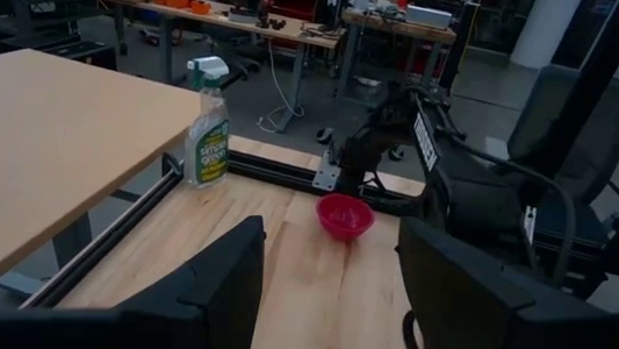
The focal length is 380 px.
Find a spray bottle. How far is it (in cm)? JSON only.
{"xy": [206, 142], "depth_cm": 78.0}
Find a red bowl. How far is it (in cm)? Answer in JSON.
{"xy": [345, 213], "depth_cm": 78.7}
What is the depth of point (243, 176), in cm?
89.8
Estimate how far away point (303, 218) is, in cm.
79.9
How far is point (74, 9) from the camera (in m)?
3.323
